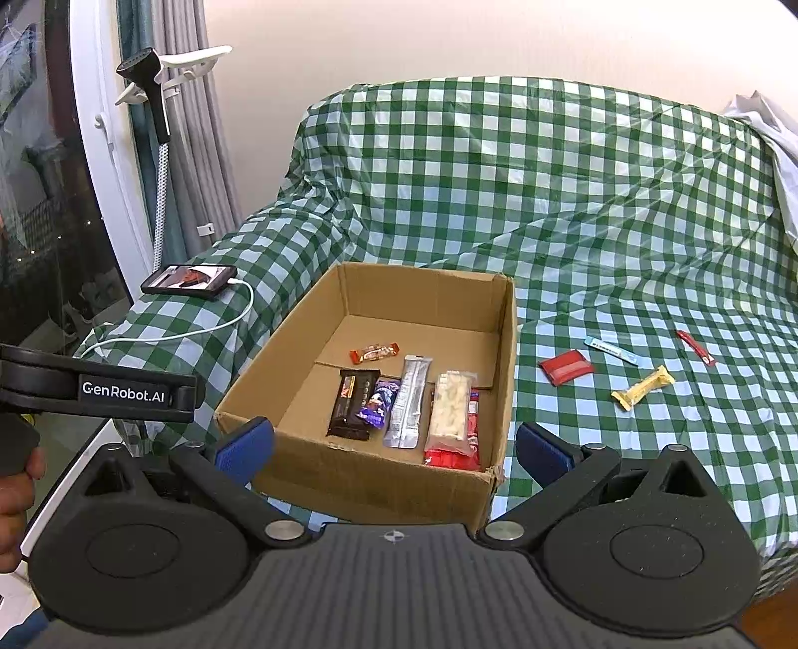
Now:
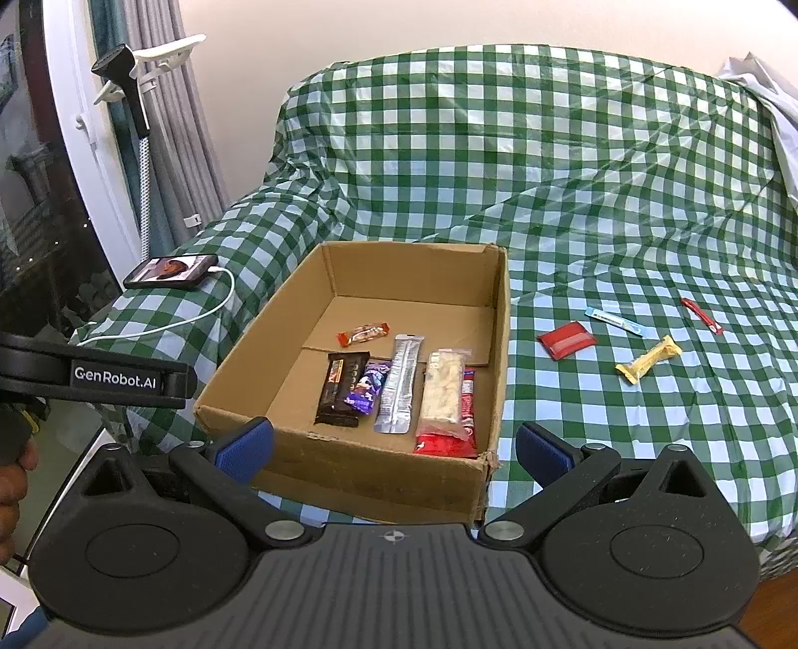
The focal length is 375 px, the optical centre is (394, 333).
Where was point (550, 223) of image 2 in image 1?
[555, 254]
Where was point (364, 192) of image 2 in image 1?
[377, 214]
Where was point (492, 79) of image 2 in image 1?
[506, 111]
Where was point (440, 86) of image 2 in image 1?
[457, 115]
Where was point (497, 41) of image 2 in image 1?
[513, 73]
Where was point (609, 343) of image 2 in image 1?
[606, 372]
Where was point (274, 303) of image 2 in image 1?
[291, 318]
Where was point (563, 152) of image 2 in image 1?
[571, 185]
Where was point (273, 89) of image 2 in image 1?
[290, 105]
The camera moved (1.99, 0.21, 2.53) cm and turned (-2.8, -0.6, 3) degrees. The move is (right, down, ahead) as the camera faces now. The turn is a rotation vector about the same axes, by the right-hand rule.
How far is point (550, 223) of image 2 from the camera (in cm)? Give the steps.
Same point in image 1: (555, 254)
Lens distortion: too large to triangulate
Depth by eye ≈ 64.6 cm
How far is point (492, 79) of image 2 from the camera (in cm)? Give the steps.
Same point in image 1: (506, 111)
Lens distortion: too large to triangulate
Depth by eye ≈ 60.4 cm
